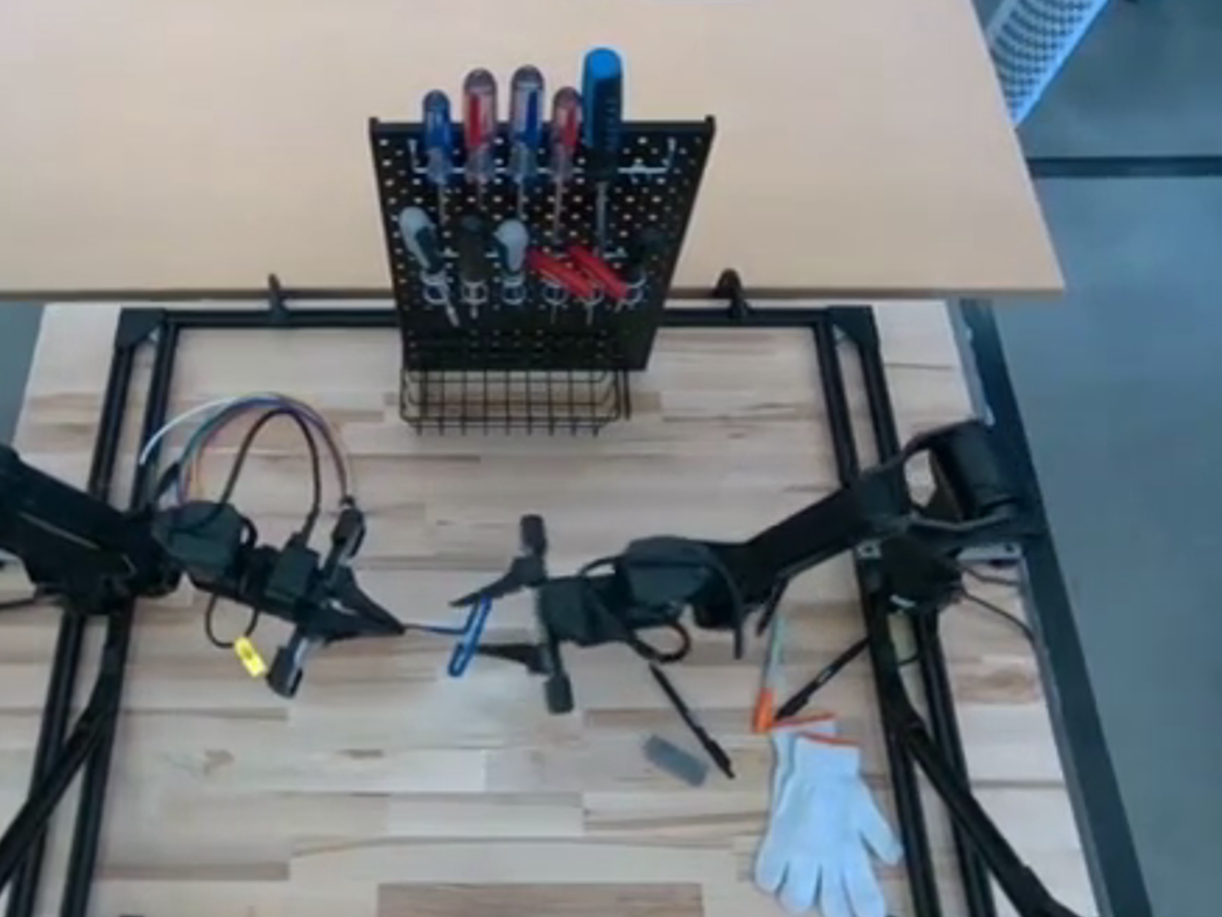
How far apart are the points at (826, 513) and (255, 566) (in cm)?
50.6
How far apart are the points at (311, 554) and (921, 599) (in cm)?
61.6
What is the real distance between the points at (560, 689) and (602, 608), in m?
0.082
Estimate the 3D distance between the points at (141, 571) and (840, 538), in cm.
61.0
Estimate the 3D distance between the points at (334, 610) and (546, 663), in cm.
20.1
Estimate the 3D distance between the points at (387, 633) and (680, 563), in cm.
27.9
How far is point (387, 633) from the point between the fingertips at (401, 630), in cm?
1.3
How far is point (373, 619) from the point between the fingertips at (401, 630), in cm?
3.1
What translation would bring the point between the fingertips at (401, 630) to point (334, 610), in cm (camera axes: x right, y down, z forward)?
-6.0, -2.1, -1.7
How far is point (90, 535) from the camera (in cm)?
78.1
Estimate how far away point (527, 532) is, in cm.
82.6
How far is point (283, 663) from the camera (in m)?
0.788
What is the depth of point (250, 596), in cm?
82.8
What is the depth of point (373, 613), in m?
0.832
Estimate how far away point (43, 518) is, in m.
0.743
